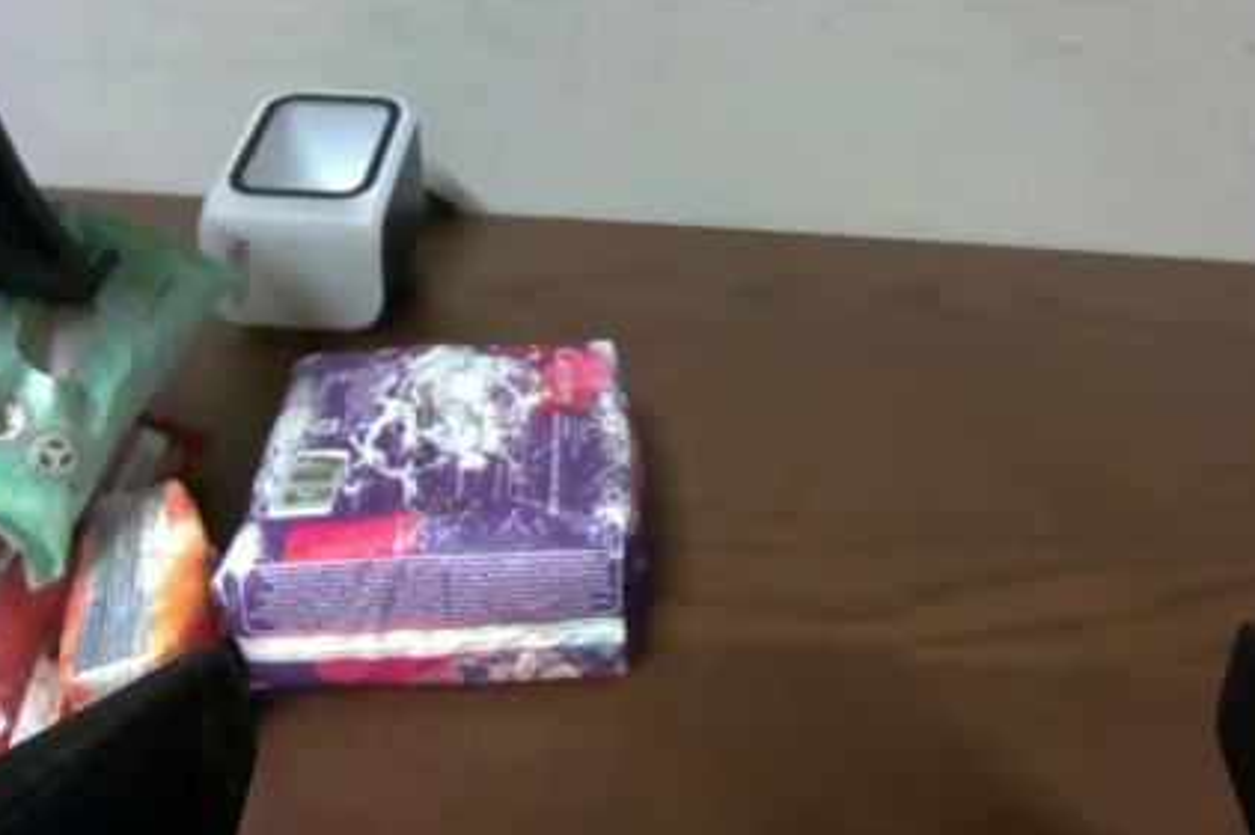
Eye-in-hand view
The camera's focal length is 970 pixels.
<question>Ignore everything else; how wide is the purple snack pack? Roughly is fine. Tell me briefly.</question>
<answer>Roughly 0.11 meters.</answer>
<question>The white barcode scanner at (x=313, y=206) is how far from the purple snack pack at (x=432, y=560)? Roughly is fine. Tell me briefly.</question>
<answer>Estimated: 0.25 meters.</answer>
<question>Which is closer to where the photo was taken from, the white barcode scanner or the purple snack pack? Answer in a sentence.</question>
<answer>The nearer one is the purple snack pack.</answer>
